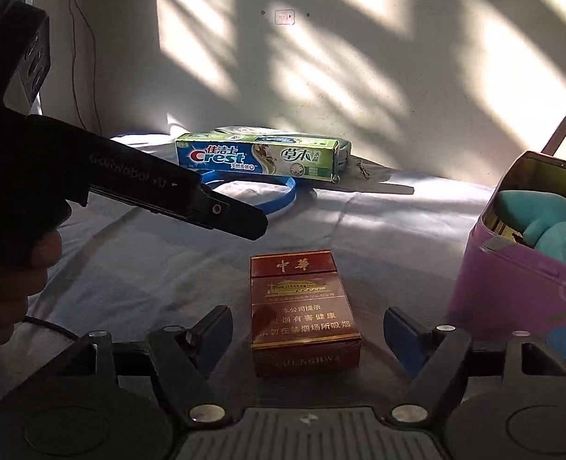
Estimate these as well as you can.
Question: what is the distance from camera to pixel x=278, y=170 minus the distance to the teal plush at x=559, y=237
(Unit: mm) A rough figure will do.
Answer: 228 millimetres

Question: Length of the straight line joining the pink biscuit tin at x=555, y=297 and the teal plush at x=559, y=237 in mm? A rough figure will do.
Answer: 51 millimetres

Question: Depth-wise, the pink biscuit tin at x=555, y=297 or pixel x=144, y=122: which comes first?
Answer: the pink biscuit tin at x=555, y=297

